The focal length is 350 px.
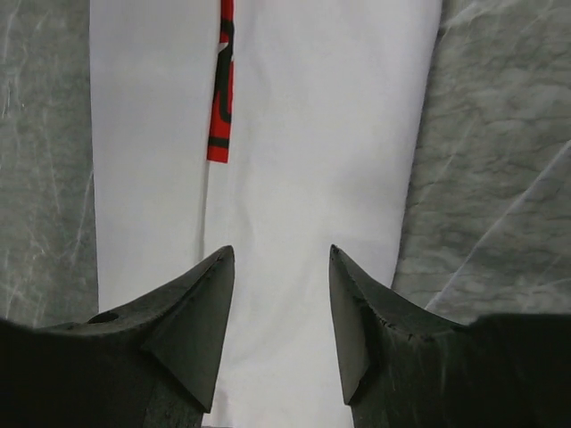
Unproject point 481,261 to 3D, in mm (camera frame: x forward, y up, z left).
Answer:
(196, -28, -106)

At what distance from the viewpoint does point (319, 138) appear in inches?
8.47

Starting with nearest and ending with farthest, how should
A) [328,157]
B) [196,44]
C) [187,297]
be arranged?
[187,297] → [328,157] → [196,44]

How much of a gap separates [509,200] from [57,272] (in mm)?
410

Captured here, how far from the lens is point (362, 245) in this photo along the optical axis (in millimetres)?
217

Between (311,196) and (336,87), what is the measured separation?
0.068 meters

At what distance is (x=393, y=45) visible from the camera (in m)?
0.190

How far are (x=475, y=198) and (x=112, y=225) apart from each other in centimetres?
28.1

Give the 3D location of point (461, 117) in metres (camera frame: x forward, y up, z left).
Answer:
(0.185, 0.050, -0.090)

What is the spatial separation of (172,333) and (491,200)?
0.177 m

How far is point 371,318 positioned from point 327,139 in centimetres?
15.4

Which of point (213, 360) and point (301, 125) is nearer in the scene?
point (213, 360)

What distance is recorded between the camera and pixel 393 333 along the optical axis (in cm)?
6.0

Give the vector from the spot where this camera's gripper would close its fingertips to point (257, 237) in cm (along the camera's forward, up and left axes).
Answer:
(9.8, 0.1, 1.9)

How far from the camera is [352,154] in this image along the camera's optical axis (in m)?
0.211

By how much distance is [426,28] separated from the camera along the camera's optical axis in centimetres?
18.0

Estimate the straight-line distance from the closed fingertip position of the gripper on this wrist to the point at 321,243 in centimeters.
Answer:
8.5

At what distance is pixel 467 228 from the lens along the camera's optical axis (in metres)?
0.195

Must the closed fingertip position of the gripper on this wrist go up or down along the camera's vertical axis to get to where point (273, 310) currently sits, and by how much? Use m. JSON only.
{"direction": "down", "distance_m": 0.054}

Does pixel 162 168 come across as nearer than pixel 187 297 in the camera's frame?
No

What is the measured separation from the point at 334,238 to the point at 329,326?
0.207 ft

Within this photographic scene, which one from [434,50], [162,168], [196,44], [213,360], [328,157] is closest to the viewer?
[213,360]

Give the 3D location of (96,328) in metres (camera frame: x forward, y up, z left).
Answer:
(0.064, -0.022, 0.036)

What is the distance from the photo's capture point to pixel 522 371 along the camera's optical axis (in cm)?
3.1

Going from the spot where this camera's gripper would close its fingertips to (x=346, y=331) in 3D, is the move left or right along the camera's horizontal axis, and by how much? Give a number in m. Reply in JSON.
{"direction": "right", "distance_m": 0.020}

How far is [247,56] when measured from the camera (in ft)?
0.730

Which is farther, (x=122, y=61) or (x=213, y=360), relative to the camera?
(x=122, y=61)
